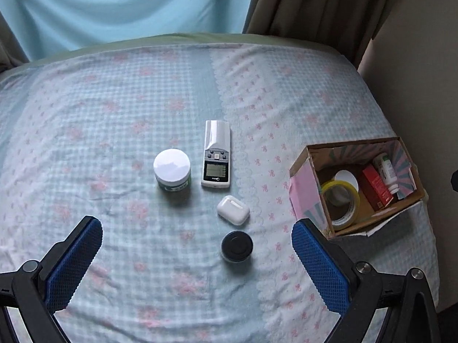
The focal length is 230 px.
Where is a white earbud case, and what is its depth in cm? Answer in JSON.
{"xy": [233, 209], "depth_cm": 40.3}
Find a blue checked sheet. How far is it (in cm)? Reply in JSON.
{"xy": [88, 151], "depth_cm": 47.4}
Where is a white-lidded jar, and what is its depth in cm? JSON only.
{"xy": [172, 170], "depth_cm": 40.4}
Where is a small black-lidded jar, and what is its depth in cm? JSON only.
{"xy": [236, 246], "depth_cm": 34.5}
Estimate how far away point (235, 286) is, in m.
0.344
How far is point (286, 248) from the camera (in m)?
0.379
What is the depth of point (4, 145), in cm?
47.4
